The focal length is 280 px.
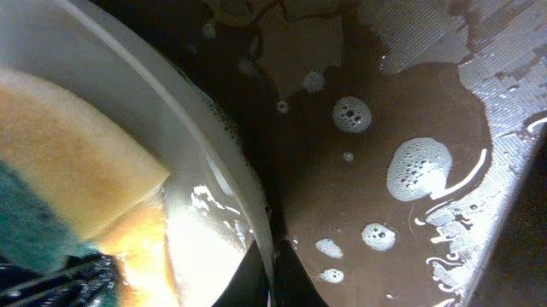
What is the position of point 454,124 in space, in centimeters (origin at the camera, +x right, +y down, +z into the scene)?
(4.1, -0.6, 6.2)

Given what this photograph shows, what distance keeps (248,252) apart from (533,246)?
0.243 ft

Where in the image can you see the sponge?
(59, 170)

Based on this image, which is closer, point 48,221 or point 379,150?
point 379,150

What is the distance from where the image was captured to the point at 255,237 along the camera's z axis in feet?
0.271

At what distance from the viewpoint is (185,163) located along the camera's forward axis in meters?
0.086

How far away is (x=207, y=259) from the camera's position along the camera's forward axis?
10.5 centimetres

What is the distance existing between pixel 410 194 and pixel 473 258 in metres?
0.027

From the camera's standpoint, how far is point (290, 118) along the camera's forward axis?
2.89 inches

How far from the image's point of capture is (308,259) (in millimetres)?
96

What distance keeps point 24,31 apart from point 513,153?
135mm

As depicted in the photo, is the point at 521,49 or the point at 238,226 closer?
the point at 521,49

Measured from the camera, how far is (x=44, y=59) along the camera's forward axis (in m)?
0.085

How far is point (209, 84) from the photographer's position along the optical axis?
0.076 m

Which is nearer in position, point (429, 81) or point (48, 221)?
point (429, 81)

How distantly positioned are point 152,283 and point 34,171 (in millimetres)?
61

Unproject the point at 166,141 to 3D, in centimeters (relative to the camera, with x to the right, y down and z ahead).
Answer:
(-3.2, -0.3, 8.5)

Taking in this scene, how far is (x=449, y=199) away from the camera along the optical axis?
0.070 meters

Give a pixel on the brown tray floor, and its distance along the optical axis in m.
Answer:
(343, 205), 0.081 m
